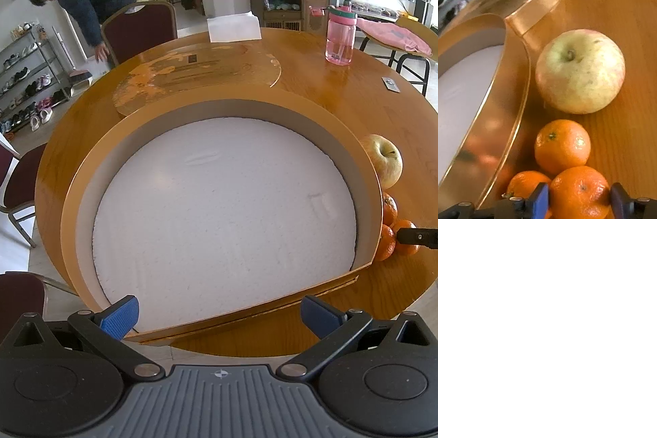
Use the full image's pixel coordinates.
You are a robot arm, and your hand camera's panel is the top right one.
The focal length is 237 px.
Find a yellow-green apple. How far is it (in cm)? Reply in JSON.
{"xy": [580, 71], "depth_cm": 17.2}
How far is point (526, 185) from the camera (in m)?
0.168
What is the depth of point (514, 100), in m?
0.188
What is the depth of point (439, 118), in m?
0.320
